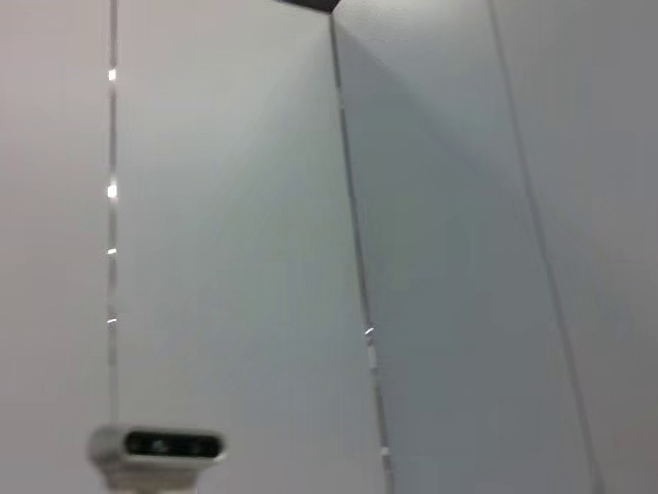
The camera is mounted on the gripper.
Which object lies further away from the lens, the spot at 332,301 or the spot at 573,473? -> the spot at 332,301
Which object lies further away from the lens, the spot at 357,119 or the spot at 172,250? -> the spot at 357,119
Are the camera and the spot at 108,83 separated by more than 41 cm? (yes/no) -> yes
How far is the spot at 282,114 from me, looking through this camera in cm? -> 109 cm
